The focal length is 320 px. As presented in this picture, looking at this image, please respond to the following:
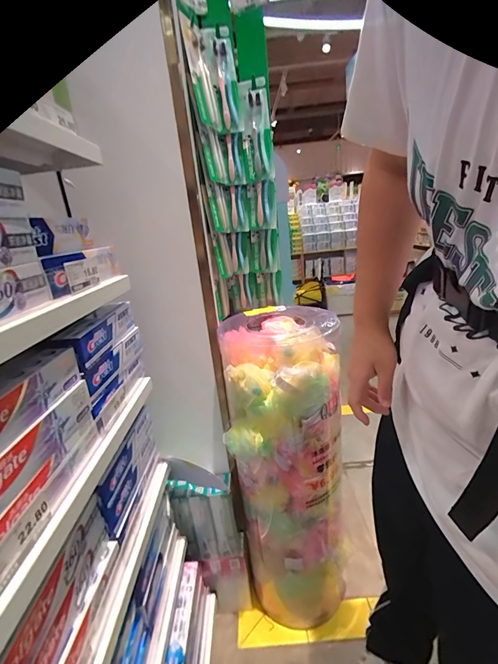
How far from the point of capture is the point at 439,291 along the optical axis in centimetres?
34.7

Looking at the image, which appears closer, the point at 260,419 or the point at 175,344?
the point at 260,419

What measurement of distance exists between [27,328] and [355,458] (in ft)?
5.07

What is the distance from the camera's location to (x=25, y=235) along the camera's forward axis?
400mm

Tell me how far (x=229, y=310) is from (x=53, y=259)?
1.817 feet

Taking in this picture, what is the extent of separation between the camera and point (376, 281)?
0.48 meters

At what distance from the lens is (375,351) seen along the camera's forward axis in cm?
48.5

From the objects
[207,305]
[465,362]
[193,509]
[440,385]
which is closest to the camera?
[465,362]

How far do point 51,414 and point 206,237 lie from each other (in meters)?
0.54

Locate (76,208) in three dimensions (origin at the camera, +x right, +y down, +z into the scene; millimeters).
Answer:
(-326, -232, 607)

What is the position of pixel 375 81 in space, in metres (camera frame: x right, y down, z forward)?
(0.132, -0.263, 0.338)

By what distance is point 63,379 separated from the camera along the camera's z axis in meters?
0.43

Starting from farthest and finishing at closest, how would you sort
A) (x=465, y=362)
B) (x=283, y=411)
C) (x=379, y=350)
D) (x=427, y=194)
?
1. (x=283, y=411)
2. (x=379, y=350)
3. (x=465, y=362)
4. (x=427, y=194)

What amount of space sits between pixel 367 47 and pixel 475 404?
37.3cm

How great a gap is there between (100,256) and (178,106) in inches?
14.08

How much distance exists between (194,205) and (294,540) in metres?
0.87

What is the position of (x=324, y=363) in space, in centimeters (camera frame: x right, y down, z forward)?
(17.7, 7.4, 75.7)

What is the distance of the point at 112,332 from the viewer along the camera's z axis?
0.57 metres

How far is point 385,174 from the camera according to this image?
443mm

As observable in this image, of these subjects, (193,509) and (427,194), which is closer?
(427,194)

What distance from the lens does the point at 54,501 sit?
38.4 cm

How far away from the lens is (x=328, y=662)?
87.5 cm

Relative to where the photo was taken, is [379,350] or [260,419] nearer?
[379,350]
